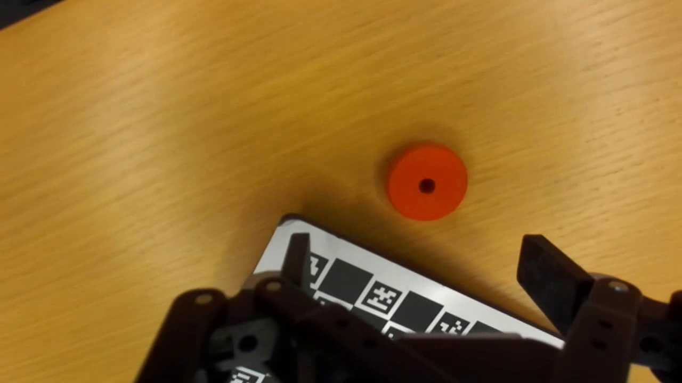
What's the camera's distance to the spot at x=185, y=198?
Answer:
19.3 centimeters
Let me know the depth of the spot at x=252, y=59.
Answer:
17.0 centimeters
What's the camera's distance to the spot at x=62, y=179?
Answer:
19.1 centimeters
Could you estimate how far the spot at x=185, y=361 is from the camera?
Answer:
8.5 centimeters
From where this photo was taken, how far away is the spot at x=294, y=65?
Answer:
17.0 centimeters
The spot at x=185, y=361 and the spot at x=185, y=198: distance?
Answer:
12.1 centimeters
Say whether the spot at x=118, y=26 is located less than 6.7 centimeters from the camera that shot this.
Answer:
no
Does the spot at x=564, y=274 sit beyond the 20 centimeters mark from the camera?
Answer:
no
